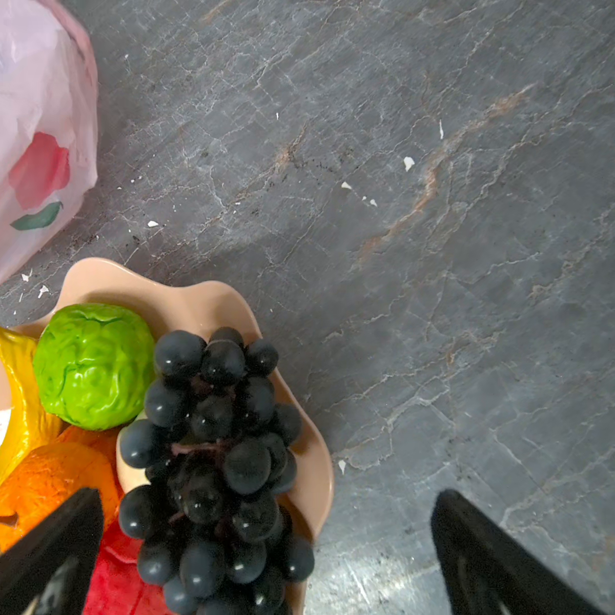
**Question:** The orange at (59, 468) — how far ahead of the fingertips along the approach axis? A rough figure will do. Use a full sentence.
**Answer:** In the gripper's forward direction, the gap from the tips to the orange at (59, 468) measures 0.05 metres.

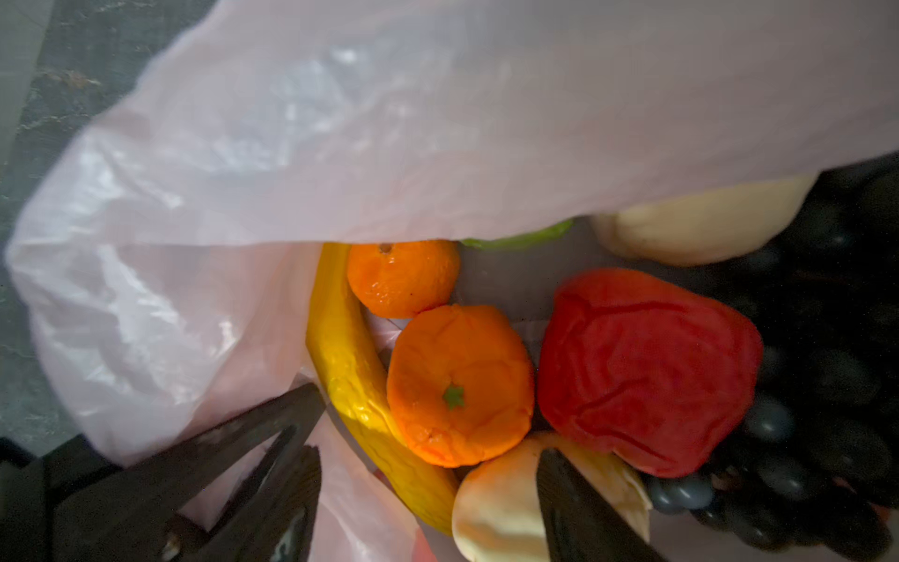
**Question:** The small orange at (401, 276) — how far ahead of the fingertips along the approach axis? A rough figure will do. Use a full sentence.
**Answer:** In the gripper's forward direction, the gap from the tips to the small orange at (401, 276) measures 0.06 metres.

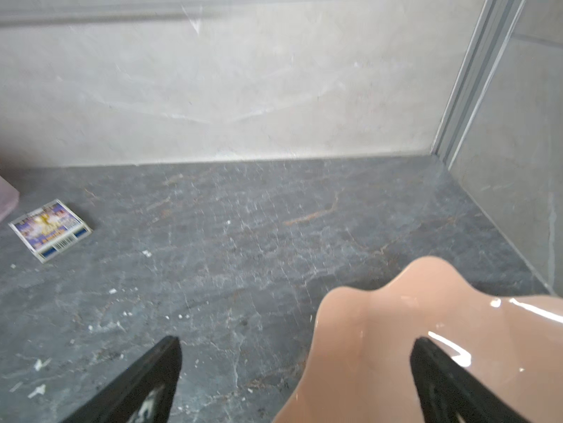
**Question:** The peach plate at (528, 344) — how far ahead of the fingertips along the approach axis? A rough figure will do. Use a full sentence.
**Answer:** In the gripper's forward direction, the gap from the tips to the peach plate at (528, 344) measures 0.06 metres.

